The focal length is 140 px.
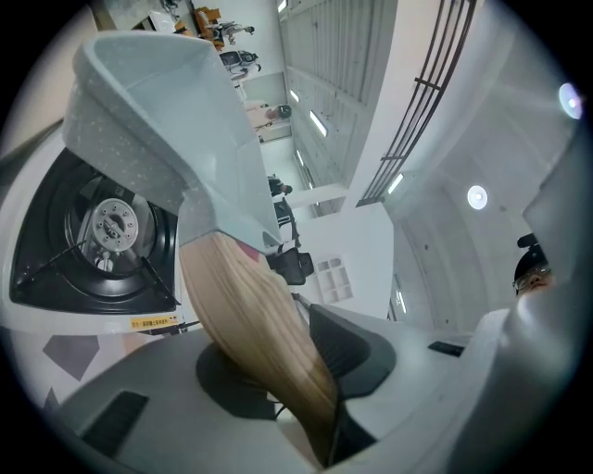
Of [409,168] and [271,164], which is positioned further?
[271,164]

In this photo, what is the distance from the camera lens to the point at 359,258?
317.2 cm

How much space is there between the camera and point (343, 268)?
3.01 meters

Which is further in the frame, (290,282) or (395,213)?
(395,213)

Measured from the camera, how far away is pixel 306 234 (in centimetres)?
345.8

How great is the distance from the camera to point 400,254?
5074 mm

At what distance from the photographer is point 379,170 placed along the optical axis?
8.823ft

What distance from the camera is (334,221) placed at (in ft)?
11.71

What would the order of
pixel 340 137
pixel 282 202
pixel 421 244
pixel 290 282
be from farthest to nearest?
pixel 421 244, pixel 340 137, pixel 282 202, pixel 290 282

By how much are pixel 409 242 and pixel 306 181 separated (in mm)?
4991

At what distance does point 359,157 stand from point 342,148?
1.17m

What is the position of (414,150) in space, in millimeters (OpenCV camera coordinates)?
(2640, -1934, 2270)

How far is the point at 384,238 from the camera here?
132.44 inches

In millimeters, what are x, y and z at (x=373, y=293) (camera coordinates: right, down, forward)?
(1822, 1336, 2921)

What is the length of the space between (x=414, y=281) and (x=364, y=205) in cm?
381.4

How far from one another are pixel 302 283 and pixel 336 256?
1.61m

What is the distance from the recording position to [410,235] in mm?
4746
